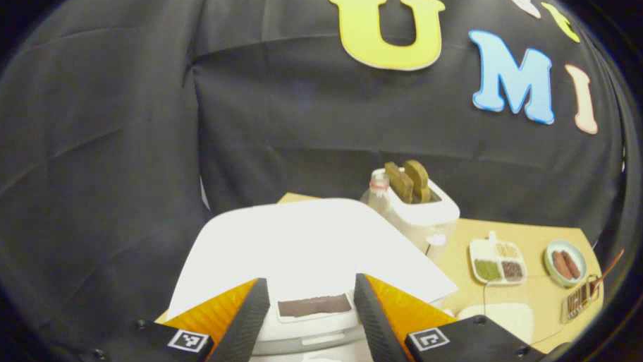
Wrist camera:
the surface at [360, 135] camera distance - 0.634 m
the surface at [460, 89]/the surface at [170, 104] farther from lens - the surface at [170, 104]
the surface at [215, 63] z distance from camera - 0.610 m
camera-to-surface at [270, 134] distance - 0.690 m
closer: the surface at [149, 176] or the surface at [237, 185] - the surface at [149, 176]
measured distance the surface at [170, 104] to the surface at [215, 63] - 0.220 m
